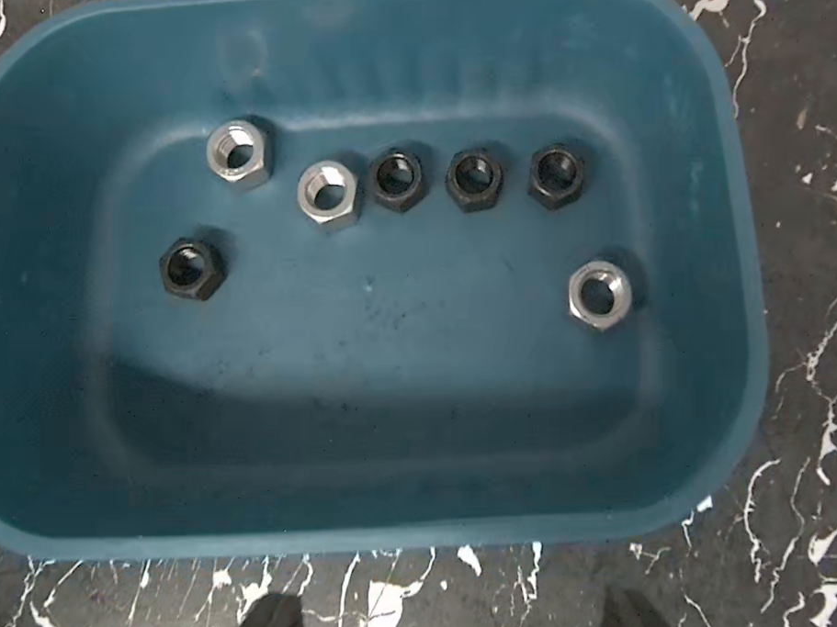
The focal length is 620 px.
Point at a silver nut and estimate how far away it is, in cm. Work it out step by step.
Position in the image: (238, 158)
Opposite edges: (238, 119), (238, 187)
Apparent size = 187 − 119 = 68 px
Real size ≈ 2.7 cm
Depth = focal length × real size / apparent size = 620 × 2.7 / 68 = 24.6 cm
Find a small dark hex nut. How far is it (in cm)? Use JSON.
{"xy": [196, 273], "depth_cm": 24.8}
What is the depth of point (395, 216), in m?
0.251
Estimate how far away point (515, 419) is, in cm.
23.1
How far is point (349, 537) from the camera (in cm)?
16.5
